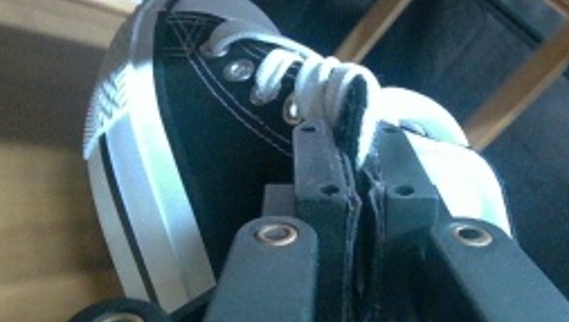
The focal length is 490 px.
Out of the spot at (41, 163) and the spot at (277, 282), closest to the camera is the spot at (277, 282).
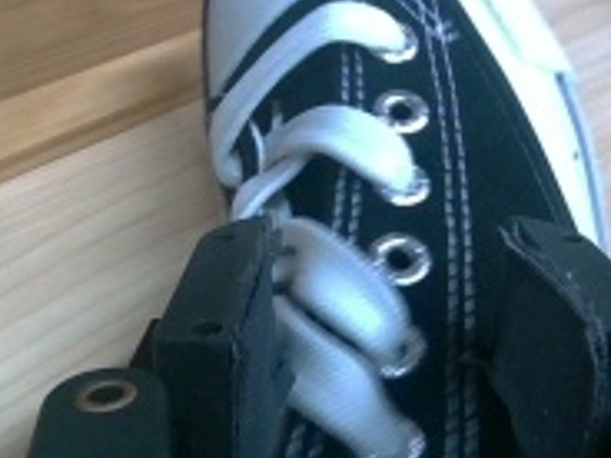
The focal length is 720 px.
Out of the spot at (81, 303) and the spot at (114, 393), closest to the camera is the spot at (114, 393).
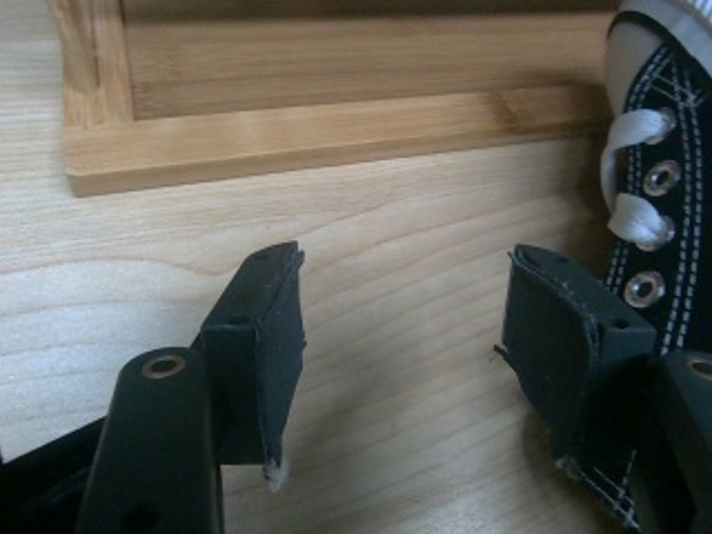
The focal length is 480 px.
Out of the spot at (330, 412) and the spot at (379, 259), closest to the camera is the spot at (330, 412).
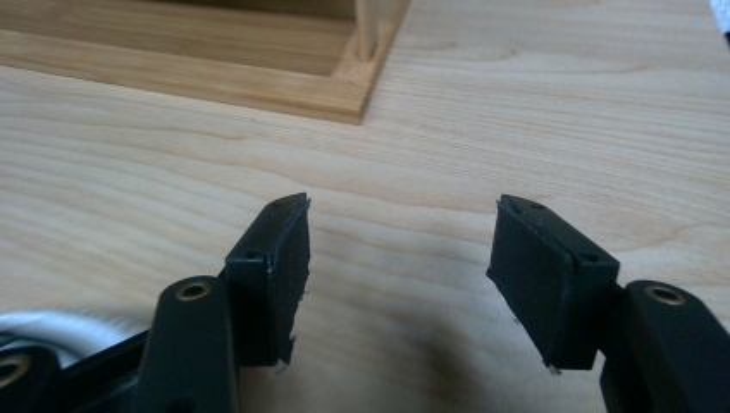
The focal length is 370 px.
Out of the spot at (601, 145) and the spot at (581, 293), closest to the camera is the spot at (581, 293).
